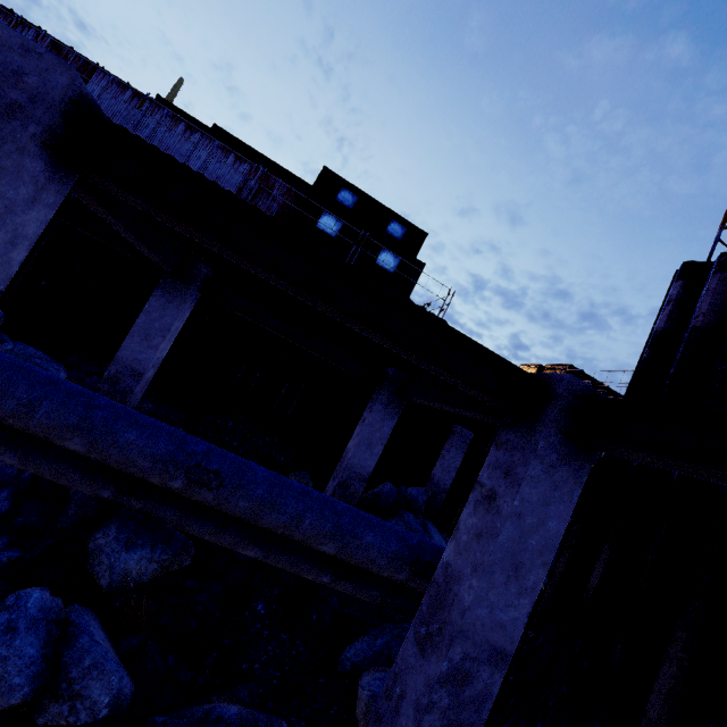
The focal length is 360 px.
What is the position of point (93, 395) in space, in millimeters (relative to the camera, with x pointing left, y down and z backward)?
(3241, 389, -4367)

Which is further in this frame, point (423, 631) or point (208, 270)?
point (208, 270)

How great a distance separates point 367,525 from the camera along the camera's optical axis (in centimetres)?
502

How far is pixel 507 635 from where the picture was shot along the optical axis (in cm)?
314

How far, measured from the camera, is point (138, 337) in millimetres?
6941

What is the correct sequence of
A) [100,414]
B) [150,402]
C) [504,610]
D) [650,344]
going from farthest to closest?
[150,402]
[650,344]
[100,414]
[504,610]

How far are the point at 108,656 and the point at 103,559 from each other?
167 cm

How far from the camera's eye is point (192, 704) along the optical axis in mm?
4027

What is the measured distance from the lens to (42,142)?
2.45 meters

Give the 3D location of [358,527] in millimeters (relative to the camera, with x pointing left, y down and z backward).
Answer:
(69, 2226, -4930)

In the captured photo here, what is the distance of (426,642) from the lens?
3.28 m

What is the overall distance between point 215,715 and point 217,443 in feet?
24.9

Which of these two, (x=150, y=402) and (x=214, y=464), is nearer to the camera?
(x=214, y=464)

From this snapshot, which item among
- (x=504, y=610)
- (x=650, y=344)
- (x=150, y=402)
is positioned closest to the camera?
(x=504, y=610)

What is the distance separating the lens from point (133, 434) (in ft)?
14.0

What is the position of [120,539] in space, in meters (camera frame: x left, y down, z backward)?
(3.21, 2.32, -4.81)

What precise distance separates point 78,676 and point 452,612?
340cm

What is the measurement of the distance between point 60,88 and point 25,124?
34cm

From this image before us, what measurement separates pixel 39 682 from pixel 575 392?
537 centimetres

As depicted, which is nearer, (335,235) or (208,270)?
(208,270)

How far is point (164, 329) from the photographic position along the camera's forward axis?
23.1 ft

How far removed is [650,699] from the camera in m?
3.63

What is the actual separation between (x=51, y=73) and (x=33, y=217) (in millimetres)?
972
